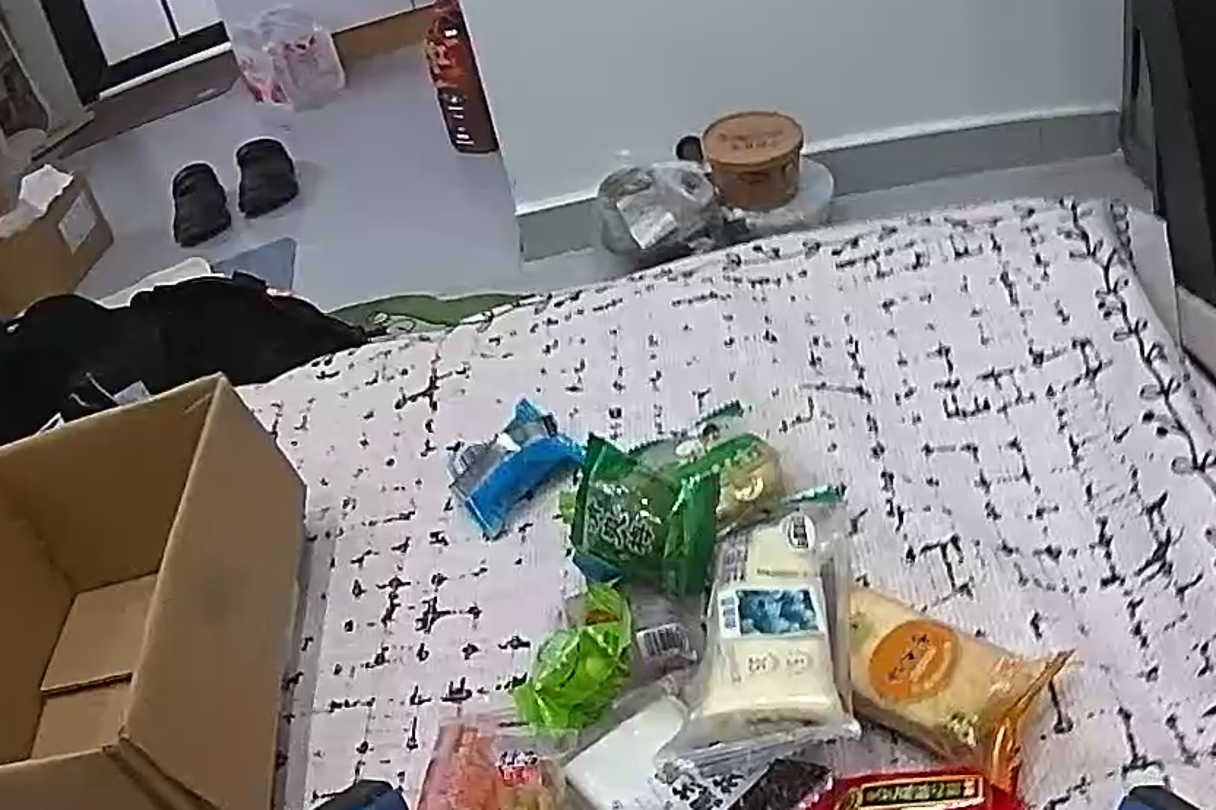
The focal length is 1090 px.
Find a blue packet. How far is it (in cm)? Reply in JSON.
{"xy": [503, 471], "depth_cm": 46.8}
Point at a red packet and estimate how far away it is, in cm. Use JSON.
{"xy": [933, 807], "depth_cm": 32.3}
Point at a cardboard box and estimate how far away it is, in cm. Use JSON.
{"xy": [88, 663], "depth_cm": 45.4}
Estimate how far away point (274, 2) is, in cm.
225.6
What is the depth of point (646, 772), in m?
0.343
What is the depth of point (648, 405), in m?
0.514
